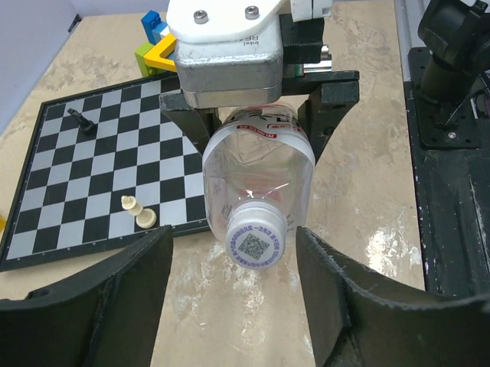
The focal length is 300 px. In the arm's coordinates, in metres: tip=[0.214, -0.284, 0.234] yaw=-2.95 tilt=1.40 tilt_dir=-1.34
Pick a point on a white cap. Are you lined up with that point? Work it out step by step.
White cap: pixel (257, 225)
Where the gripper would land if lowered straight down: (233, 235)
Offset right in the image ≈ 0.014 m
Offset up in the image ≈ 0.000 m
Image right, in the arm's axes = (cos(yaw), sin(yaw)) = (cos(-2.95), sin(-2.95)) = (-0.982, -0.190)
Image up, in the arm's axes = (-sin(yaw), cos(yaw)) = (0.190, -0.982)
Move = offset right · image right + offset up · image up = 0.014 · (-0.982, -0.190) + 0.000 · (0.190, -0.982) = (-0.014, -0.003) m
Goal = tip + move = (0.214, -0.284) + (-0.014, -0.003) = (0.200, -0.287) m
Distance to move = √((-0.014)² + (-0.003)²) = 0.014 m
Lined up (within 0.02 m)? 0.014 < 0.02, so yes
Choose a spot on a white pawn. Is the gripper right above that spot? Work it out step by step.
White pawn: pixel (145, 215)
Where the gripper would land if lowered straight down: (233, 235)
Offset right in the image ≈ -0.155 m
Offset up in the image ≈ 0.108 m
Image right, in the arm's axes = (cos(yaw), sin(yaw)) = (cos(-2.95), sin(-2.95)) = (-0.982, -0.190)
Image up, in the arm's axes = (-sin(yaw), cos(yaw)) = (0.190, -0.982)
Move = offset right · image right + offset up · image up = -0.155 · (-0.982, -0.190) + 0.108 · (0.190, -0.982) = (0.173, -0.077) m
Goal = tip + move = (0.214, -0.284) + (0.173, -0.077) = (0.387, -0.361) m
Distance to move = √(0.173² + (-0.077)²) = 0.189 m
Lined up (within 0.02 m)? 0.189 ≥ 0.02, so no
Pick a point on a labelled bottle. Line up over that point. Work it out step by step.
Labelled bottle: pixel (259, 157)
Where the gripper would land if lowered straight down: (233, 235)
Offset right in the image ≈ 0.013 m
Offset up in the image ≈ 0.052 m
Image right, in the arm's axes = (cos(yaw), sin(yaw)) = (cos(-2.95), sin(-2.95)) = (-0.982, -0.190)
Image up, in the arm's axes = (-sin(yaw), cos(yaw)) = (0.190, -0.982)
Move = offset right · image right + offset up · image up = 0.013 · (-0.982, -0.190) + 0.052 · (0.190, -0.982) = (-0.003, -0.054) m
Goal = tip + move = (0.214, -0.284) + (-0.003, -0.054) = (0.211, -0.338) m
Distance to move = √((-0.003)² + (-0.054)²) = 0.054 m
Already lined up (within 0.02 m)? 0.054 ≥ 0.02, so no
